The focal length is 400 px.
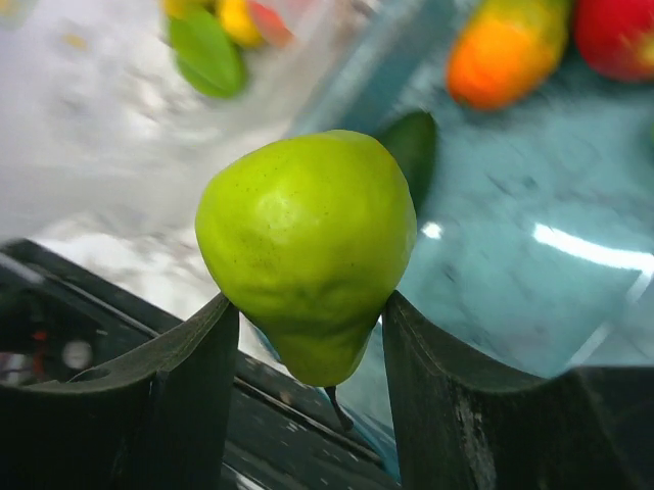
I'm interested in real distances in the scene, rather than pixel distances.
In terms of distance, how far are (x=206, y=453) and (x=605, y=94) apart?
12.24 inches

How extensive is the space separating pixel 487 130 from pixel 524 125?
24mm

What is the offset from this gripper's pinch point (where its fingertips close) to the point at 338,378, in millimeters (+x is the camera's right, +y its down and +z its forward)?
(9, 28, -2)

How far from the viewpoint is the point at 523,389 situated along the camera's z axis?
1.64 inches

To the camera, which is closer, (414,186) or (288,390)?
(414,186)

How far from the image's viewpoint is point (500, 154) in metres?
0.284

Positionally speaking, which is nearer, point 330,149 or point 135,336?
point 330,149

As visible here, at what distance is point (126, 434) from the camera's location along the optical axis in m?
0.061

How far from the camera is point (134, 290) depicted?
38.6 centimetres

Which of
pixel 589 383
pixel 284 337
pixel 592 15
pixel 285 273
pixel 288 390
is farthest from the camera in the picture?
pixel 288 390

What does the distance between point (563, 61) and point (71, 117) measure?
47.9 centimetres

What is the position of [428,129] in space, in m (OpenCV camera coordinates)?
(0.065, -0.078, 0.264)

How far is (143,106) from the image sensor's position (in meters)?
0.405

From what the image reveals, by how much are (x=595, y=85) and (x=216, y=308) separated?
0.288m

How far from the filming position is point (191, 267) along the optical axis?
36.5 cm

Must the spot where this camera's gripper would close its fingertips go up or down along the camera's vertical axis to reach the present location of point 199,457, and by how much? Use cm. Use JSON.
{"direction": "down", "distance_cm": 3.0}

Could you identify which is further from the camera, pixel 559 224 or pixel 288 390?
pixel 288 390

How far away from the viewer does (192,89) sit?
0.385 meters

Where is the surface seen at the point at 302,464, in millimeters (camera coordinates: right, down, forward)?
(-21, 170, 311)

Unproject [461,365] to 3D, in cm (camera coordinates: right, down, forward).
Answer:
(2.6, 2.3, 7.8)

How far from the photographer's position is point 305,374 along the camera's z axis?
143 mm

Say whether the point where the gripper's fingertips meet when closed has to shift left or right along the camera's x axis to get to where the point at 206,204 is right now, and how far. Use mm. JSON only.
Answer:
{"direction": "left", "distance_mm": 29}

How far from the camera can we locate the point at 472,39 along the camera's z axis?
243mm

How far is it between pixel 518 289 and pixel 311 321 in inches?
8.04

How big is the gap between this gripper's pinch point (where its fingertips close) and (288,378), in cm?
19.5

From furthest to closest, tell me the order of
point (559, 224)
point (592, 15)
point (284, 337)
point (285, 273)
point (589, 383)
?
point (559, 224), point (592, 15), point (284, 337), point (285, 273), point (589, 383)

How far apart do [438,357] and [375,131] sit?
0.244 m
